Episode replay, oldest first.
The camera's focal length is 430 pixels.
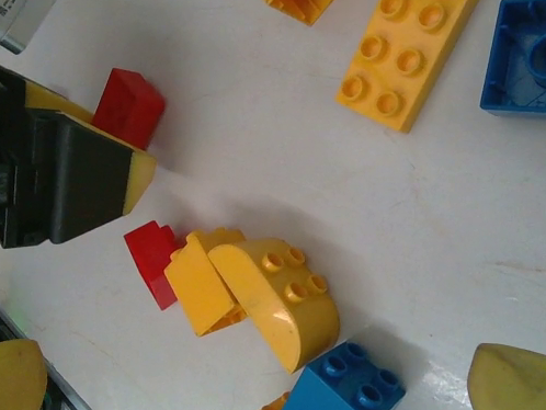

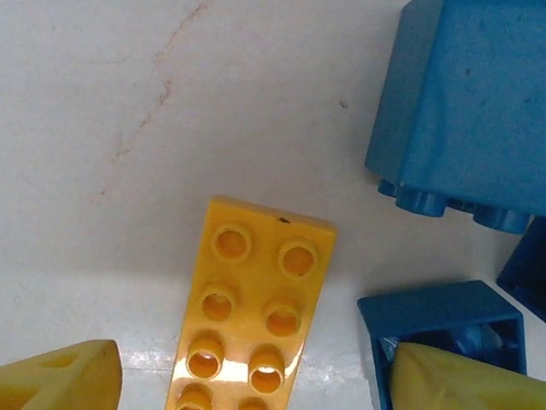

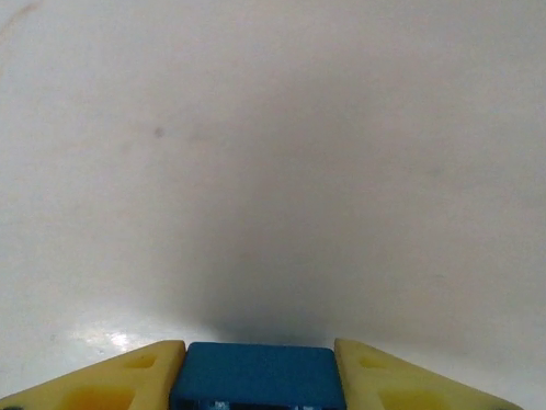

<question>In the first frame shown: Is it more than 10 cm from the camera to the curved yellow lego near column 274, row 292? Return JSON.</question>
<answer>{"result": true}</answer>
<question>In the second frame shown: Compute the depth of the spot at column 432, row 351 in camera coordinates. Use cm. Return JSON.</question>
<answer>{"result_cm": 9}</answer>
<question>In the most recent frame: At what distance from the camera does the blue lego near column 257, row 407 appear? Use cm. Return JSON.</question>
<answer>{"result_cm": 8}</answer>
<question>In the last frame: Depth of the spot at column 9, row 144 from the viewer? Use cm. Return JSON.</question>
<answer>{"result_cm": 10}</answer>
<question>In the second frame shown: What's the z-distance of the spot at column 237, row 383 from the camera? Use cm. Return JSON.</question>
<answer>{"result_cm": 11}</answer>
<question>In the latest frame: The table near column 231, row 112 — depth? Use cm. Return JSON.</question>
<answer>{"result_cm": 10}</answer>
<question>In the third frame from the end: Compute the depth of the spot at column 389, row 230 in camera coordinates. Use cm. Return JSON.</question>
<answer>{"result_cm": 18}</answer>
